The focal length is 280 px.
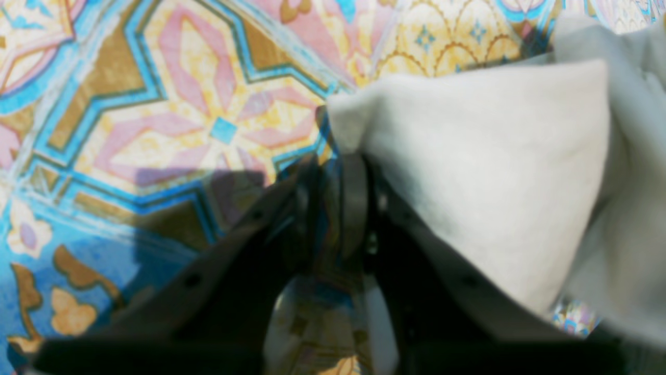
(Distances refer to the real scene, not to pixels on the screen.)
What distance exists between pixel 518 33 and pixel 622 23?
0.364 ft

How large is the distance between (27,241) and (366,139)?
0.12 meters

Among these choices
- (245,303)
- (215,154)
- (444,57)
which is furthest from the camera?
(444,57)

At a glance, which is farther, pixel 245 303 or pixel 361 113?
pixel 361 113

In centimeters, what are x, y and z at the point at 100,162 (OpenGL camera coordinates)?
(-7.2, 0.8, -8.5)

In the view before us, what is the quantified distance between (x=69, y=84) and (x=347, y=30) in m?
0.09

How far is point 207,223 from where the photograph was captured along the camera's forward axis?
9.9 centimetres

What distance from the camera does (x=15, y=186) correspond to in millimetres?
79

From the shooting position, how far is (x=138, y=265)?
0.09 metres

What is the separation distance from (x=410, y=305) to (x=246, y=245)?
0.05m

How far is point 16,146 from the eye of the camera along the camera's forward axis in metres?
0.08

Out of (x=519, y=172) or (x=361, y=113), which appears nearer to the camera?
(x=361, y=113)

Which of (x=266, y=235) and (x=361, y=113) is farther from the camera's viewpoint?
(x=361, y=113)

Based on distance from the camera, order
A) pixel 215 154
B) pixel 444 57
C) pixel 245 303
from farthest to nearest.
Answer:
pixel 444 57 > pixel 215 154 > pixel 245 303

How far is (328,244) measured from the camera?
0.11m

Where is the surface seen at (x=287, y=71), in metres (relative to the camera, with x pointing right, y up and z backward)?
(-0.018, 0.043, -0.103)

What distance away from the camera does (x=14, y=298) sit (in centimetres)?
8.2

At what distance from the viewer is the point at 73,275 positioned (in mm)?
87

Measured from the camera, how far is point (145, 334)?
1.90 inches

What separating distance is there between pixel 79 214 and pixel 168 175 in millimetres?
27

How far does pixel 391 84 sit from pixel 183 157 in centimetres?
8.1

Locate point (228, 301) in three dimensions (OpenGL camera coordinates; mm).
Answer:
(-25, -25, -64)

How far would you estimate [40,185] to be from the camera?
0.08 meters
